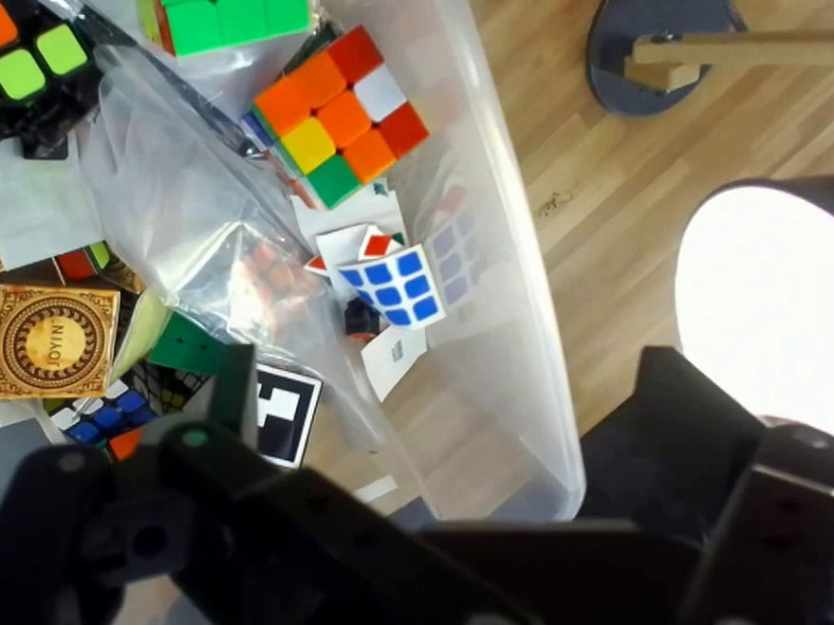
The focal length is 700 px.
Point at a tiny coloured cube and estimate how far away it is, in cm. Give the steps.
Location: (338, 120)
Endpoints: (299, 65), (376, 178)
Apparent size = sqrt((376 - 299)^2 + (178 - 65)^2) = 137 px
Actual size: about 5.7 cm
Distance from the camera = focal length * actual size / apparent size = 700 * 5.7 / 137 = 29.1 cm
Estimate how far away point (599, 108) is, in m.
0.624
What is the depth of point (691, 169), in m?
0.700
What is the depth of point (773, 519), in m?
0.089
